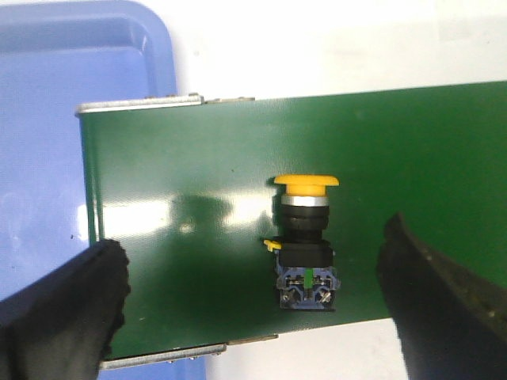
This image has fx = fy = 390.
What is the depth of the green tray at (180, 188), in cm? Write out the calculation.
Real size ≈ 14.1 cm
Edge pixels: (293, 98), (305, 327)
Size in the image = sqrt((305 - 293)^2 + (327 - 98)^2) = 229 px
Depth = focal length * real size / size in the image = 390 * 14.1 / 229 = 24.0 cm
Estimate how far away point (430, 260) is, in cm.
9.4
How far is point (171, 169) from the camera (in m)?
0.233
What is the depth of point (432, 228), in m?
0.249
